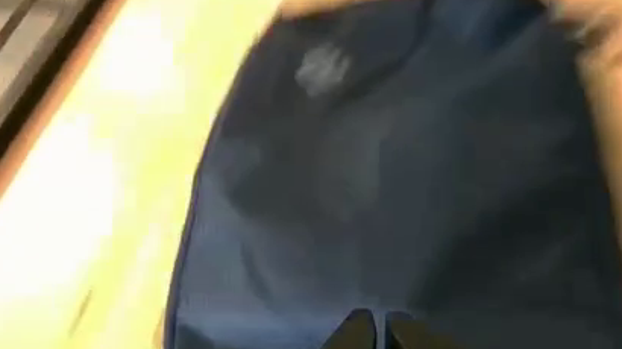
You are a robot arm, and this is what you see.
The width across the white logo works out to 3.5 centimetres.
